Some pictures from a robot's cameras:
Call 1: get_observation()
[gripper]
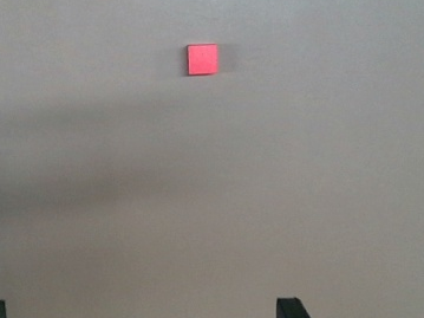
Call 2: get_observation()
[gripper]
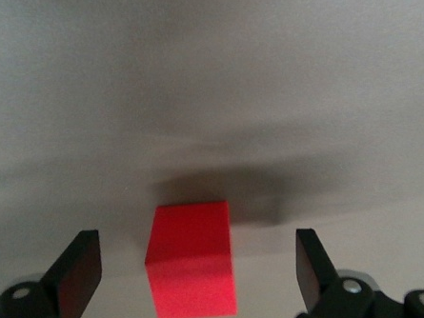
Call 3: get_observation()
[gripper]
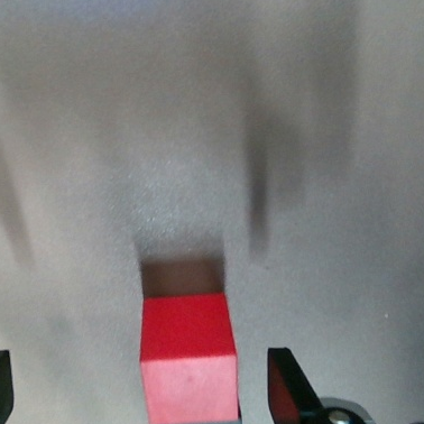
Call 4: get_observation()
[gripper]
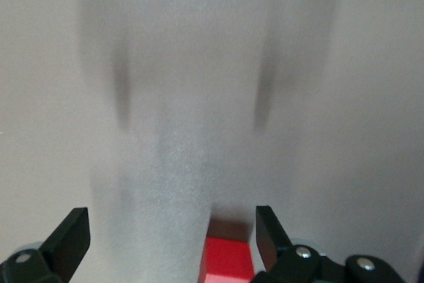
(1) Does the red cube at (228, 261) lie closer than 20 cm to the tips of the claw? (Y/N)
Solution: Y.
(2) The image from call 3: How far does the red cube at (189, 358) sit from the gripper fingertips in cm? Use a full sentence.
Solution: Distance from the claw tips to the red cube at (189, 358) is estimated at 2.2 cm.
